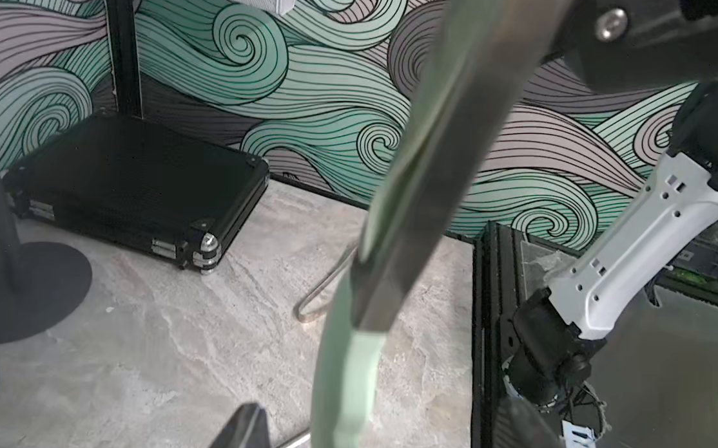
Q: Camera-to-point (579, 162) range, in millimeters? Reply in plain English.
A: The camera sees point (579, 162) at a depth of 721 millimeters.
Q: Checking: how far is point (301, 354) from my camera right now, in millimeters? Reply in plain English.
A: The distance from the camera to point (301, 354) is 556 millimeters.
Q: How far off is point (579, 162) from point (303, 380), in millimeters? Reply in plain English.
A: The real-world distance between point (303, 380) and point (579, 162) is approximately 551 millimeters.
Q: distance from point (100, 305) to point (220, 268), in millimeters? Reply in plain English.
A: Point (220, 268) lies at a distance from point (100, 305) of about 142 millimeters.
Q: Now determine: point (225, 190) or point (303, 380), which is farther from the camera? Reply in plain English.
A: From the camera's viewpoint, the farther of point (225, 190) and point (303, 380) is point (225, 190).
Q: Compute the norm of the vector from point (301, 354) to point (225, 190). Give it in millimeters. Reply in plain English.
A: The distance from point (301, 354) to point (225, 190) is 250 millimeters.
